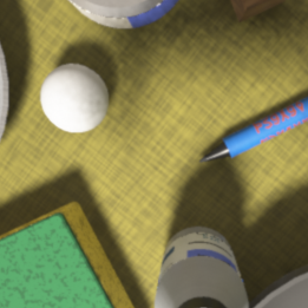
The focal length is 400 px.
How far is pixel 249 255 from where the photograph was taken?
0.274 meters

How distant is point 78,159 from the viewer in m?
0.279

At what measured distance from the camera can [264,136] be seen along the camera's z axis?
0.833ft

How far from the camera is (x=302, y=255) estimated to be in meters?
0.270

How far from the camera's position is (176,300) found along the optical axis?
0.623 ft

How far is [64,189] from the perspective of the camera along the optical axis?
0.281 m

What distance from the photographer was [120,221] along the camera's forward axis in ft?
0.917

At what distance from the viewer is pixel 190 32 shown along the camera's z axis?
26.6 centimetres
